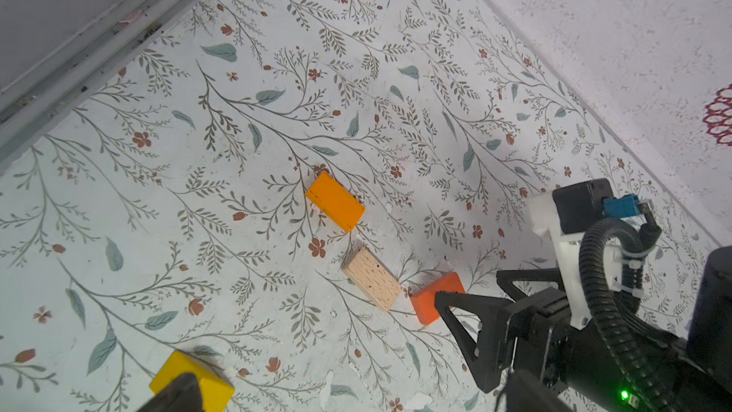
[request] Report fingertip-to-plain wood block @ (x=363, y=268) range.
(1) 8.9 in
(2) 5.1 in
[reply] (1)
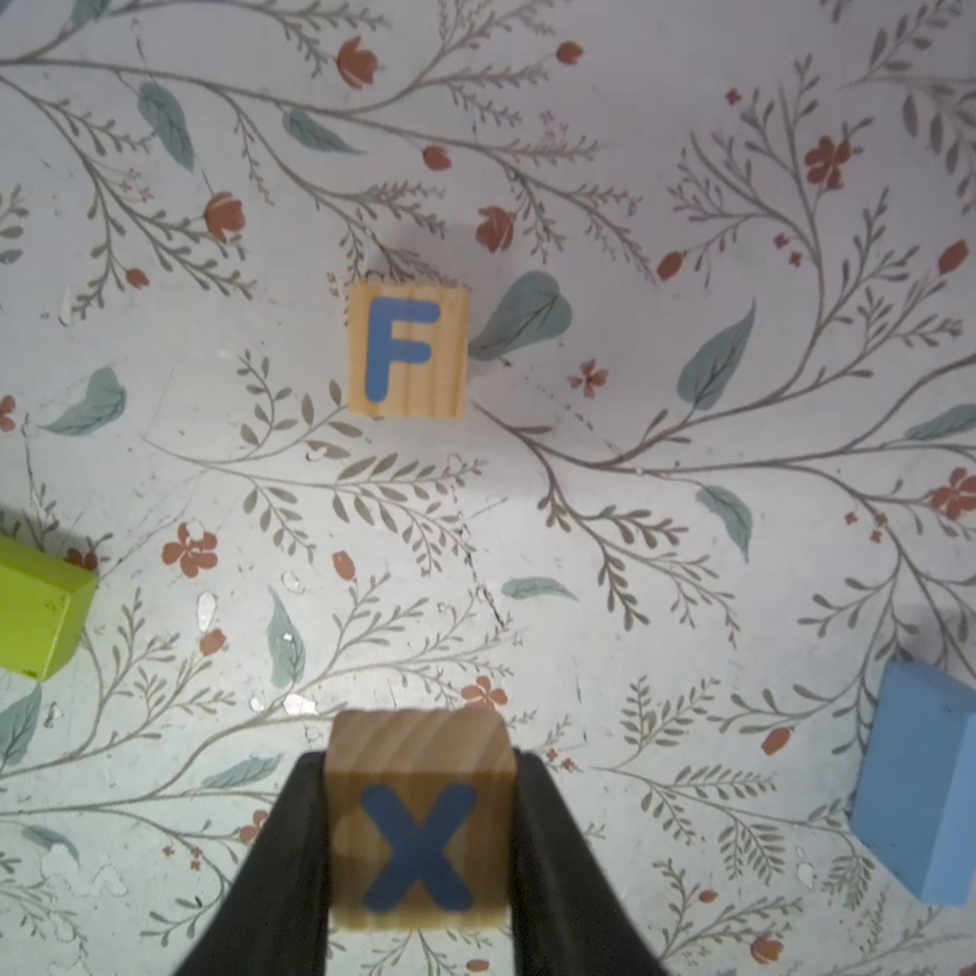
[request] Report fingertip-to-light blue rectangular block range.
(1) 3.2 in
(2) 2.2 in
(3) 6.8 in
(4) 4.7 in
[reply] (3)
